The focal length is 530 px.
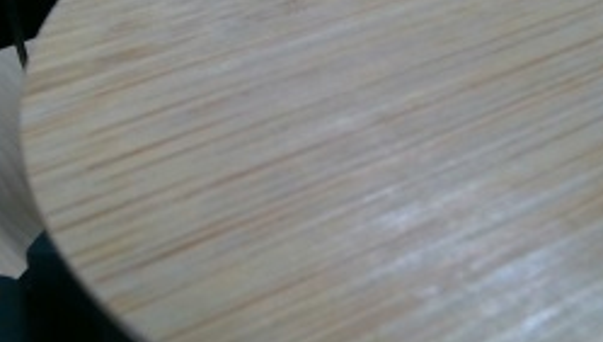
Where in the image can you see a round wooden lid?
[412,154]

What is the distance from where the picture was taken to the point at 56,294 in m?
0.080

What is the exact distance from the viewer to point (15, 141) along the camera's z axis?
44.8 centimetres

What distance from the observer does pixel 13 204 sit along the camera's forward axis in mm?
397

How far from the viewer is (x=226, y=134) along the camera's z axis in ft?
0.214

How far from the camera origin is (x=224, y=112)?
67mm
